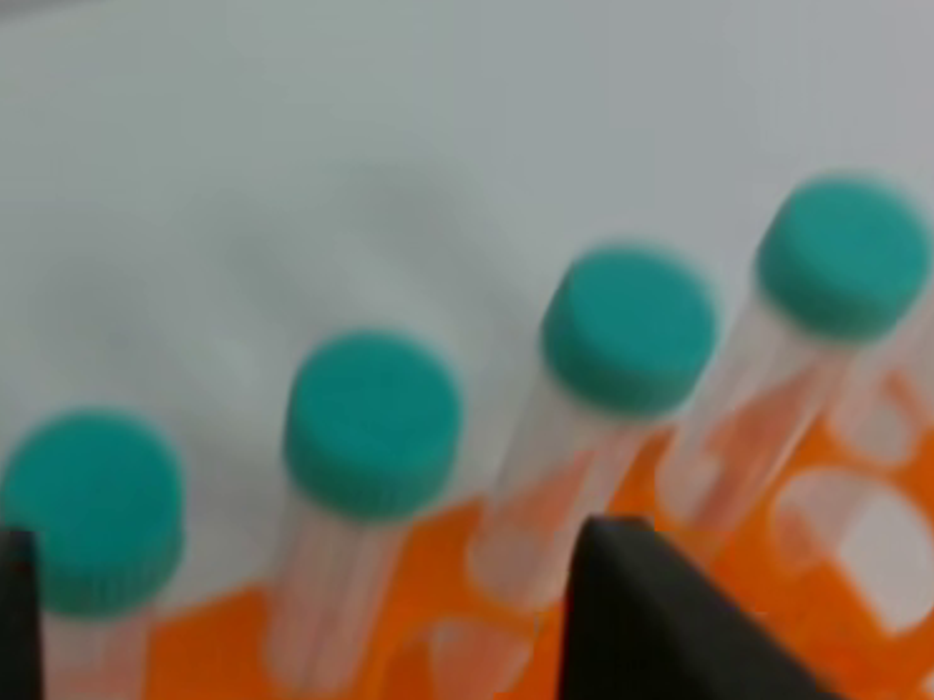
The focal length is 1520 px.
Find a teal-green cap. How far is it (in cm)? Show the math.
Pixel: (91, 487)
Edge pixels: (53, 419), (144, 602)
Size in pixels = sqrt((144 - 53)^2 + (602 - 419)^2) = 204 px
True size: about 2.3 cm
Distance = focal length * true size / size in pixels = 1520 * 2.3 / 204 = 17.1 cm
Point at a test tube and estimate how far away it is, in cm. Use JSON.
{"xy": [371, 414], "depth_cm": 17.7}
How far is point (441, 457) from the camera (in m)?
0.17
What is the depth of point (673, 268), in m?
0.20
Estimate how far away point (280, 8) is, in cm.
41.1
